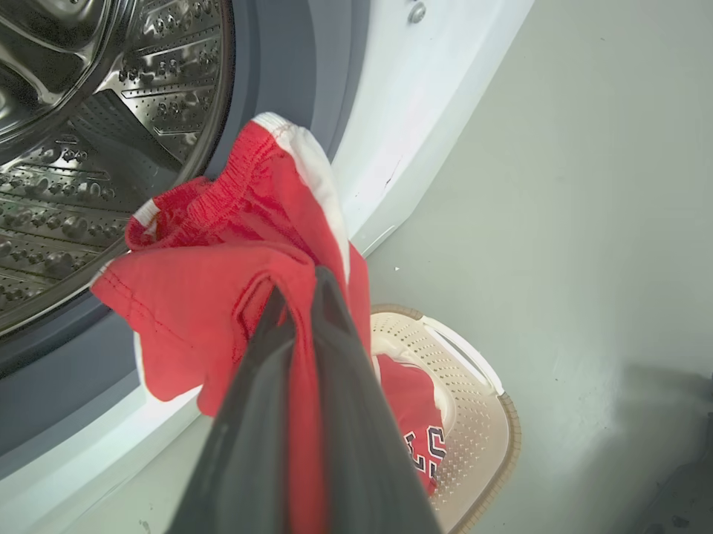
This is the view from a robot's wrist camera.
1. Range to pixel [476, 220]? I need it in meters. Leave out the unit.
0.641
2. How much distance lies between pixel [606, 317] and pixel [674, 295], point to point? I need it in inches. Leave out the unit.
4.7
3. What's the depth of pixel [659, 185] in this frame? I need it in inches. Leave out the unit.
26.1
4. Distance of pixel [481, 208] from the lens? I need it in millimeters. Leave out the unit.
647
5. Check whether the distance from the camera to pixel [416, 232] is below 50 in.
yep
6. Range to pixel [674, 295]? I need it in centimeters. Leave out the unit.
62.2
